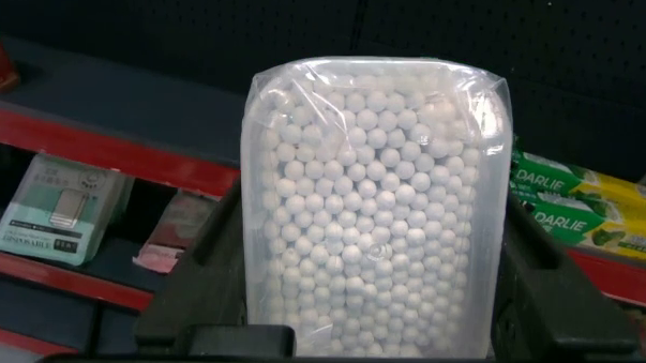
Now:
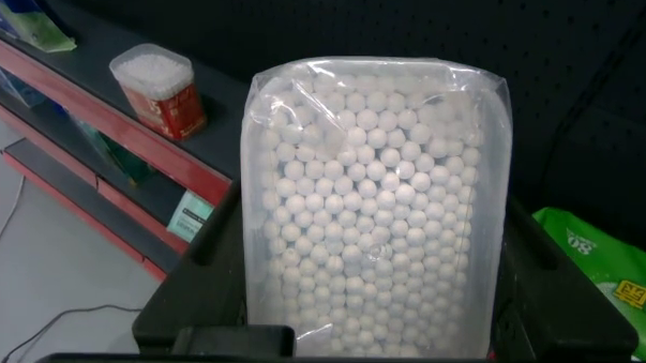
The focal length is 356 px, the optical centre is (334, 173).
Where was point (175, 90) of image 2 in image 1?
out of view
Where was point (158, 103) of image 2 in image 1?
out of view
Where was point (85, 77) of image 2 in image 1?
out of view
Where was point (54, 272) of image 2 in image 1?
out of view
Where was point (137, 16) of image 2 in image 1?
out of view
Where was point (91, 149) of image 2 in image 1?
out of view
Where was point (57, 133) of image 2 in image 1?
out of view
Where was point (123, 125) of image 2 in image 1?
out of view
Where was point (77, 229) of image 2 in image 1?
out of view
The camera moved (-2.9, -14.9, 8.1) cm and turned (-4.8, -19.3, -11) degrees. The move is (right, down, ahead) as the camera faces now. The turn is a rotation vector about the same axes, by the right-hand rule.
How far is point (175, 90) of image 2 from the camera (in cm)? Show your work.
In image 1: out of view, so can't triangulate
Depth: about 38.1 cm
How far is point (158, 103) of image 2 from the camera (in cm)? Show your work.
In image 1: out of view, so can't triangulate
Depth: about 37.7 cm
